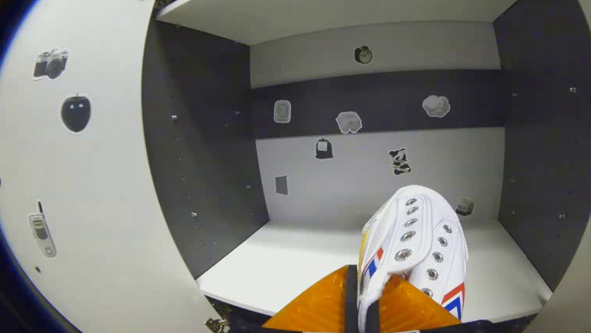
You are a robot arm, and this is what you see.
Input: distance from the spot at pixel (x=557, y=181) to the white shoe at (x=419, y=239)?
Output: 9.1 inches.
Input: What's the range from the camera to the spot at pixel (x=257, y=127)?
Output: 20.9 inches.
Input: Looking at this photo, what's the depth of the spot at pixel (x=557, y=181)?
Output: 6.6 inches.
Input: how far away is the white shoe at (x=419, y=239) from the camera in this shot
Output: 4.9 inches.
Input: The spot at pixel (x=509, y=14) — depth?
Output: 7.7 inches.
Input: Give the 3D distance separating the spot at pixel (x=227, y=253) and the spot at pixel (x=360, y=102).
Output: 15.7 inches.
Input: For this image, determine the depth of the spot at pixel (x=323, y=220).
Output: 20.8 inches.
